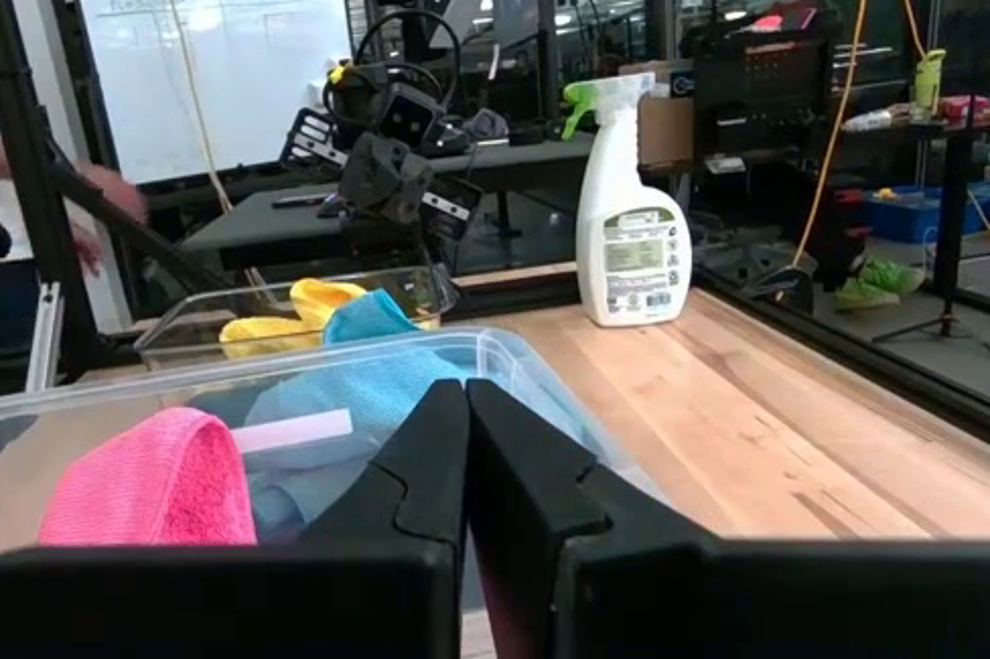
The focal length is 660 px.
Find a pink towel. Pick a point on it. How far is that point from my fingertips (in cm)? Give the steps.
Where the fingertips would meet: at (470, 408), depth ≈ 10.9 cm
Pink towel: at (149, 489), depth ≈ 24.1 cm
Ahead = object depth - fingertip depth = 24.1 - 10.9 = 13.2 cm
Right of the fingertips ≈ -10.5 cm
Down from the fingertips ≈ 5.3 cm
Total distance = √(ahead² + right² + down²) = √(13.2² + (-10.5)² + 5.3²) = 17.7 cm
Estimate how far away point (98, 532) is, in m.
0.234
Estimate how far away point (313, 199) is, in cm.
148.0
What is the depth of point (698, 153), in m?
2.451
